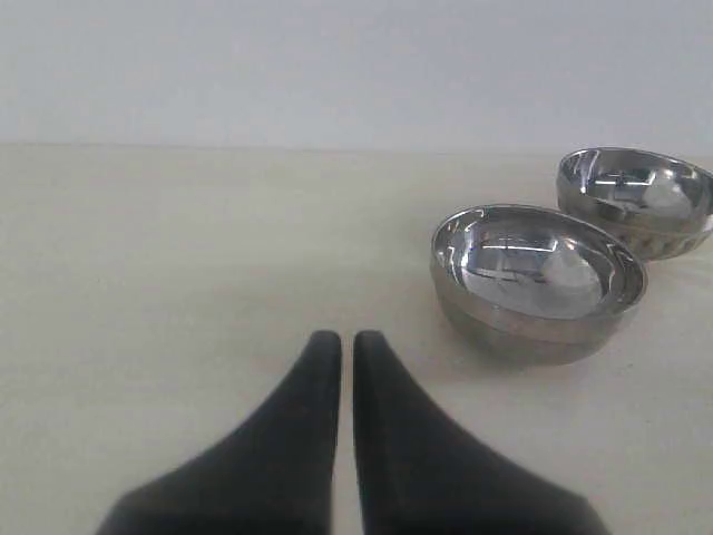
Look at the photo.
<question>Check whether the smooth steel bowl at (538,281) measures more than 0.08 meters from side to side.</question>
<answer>yes</answer>
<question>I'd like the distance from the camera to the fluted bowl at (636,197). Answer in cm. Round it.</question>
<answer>The fluted bowl at (636,197) sits about 50 centimeters away.</answer>
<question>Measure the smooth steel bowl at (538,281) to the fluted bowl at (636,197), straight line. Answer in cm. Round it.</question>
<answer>It comes to 18 centimeters.</answer>
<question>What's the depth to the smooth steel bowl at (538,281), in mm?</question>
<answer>Approximately 392 millimeters.</answer>
